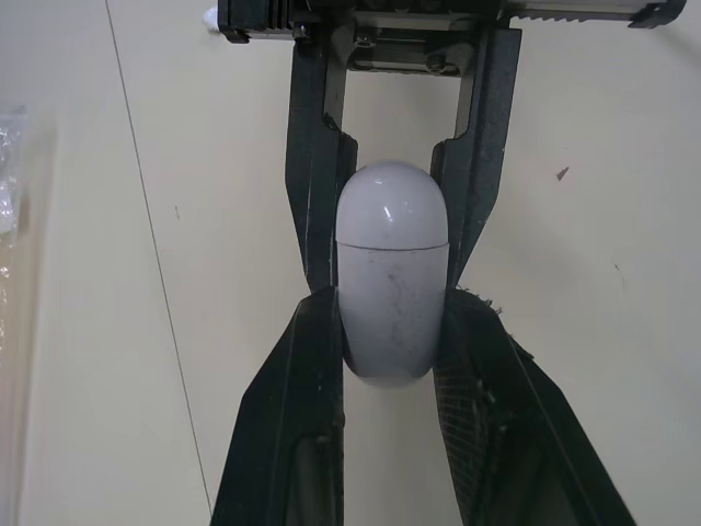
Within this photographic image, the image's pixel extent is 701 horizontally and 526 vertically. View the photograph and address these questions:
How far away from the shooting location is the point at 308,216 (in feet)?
0.34

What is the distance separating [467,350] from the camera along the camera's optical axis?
0.07 m

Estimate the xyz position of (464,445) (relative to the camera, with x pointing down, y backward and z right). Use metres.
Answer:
(0.030, -0.070, 0.019)

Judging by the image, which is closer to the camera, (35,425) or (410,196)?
(410,196)

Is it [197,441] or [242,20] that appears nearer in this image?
[242,20]

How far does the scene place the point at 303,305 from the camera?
0.08 meters

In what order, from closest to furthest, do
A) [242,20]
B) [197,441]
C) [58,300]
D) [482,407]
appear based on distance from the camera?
1. [482,407]
2. [242,20]
3. [197,441]
4. [58,300]

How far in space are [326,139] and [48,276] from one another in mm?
305

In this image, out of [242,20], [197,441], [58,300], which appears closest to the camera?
[242,20]

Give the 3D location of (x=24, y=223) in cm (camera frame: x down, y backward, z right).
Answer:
(-3.3, -34.7, -26.6)

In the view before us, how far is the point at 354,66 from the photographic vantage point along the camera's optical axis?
0.12 m

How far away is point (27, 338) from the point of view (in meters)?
0.30

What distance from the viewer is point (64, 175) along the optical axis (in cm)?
34.5

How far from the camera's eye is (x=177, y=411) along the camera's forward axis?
23.1cm

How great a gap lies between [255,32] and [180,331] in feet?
0.63

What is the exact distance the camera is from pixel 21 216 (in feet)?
1.15

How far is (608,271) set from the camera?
0.551 feet

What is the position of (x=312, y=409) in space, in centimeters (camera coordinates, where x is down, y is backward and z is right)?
(2.1, -6.3, -0.6)

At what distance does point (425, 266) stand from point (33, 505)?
0.30 m

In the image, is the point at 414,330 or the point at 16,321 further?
the point at 16,321

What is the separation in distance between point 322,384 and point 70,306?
0.30 m

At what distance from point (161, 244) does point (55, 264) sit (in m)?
0.10
